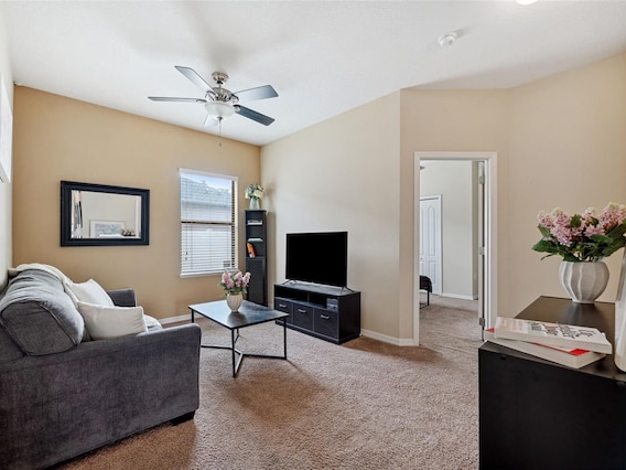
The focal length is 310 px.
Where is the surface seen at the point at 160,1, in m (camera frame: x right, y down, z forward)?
(-1.05, -1.61, 2.18)

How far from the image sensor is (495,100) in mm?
3327

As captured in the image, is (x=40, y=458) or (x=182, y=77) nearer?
(x=40, y=458)

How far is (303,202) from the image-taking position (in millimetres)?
4696

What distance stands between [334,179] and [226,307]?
2.12 m

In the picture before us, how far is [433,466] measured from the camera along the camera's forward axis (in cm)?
168

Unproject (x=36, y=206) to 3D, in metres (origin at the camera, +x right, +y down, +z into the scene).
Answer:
(-3.02, -0.31, 3.50)

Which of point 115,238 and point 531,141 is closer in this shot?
point 531,141

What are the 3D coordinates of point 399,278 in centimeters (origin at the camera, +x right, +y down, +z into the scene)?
(97, 49, 347)

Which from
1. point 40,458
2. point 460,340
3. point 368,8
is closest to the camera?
point 40,458

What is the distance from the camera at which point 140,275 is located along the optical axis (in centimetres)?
419

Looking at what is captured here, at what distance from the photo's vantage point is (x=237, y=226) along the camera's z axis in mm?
5312

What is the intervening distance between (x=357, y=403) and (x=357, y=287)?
5.59 feet

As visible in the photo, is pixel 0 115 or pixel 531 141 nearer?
pixel 0 115

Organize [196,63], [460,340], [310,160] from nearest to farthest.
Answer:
[196,63], [460,340], [310,160]

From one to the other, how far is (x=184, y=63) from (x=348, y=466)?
11.1 feet

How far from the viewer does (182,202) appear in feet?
15.3

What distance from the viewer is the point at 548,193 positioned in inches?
120

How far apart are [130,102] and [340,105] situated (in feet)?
8.23

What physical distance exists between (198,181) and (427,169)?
4750mm

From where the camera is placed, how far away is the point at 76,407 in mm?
1710

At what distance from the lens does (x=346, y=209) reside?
407cm

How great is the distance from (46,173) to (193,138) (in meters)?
1.82
